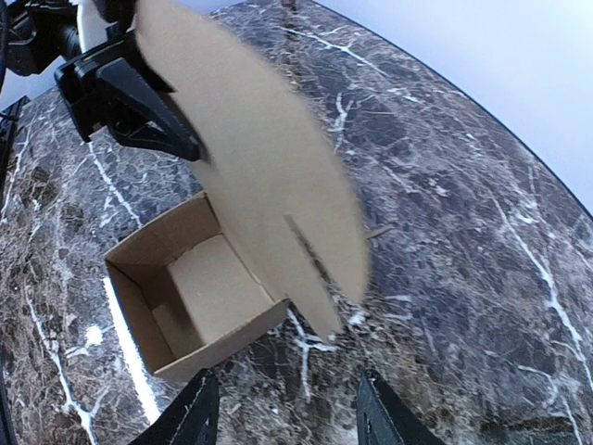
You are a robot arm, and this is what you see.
The camera's distance to pixel (373, 17) comes out to 510 mm.
From where the picture was taken, pixel (466, 319) is about 239 mm away.
Between pixel (536, 82) and pixel (448, 428), the nearer to the camera turns out to be pixel (448, 428).
Ranking pixel (334, 382) and pixel (373, 200) by depth, the farther comes out as pixel (373, 200).
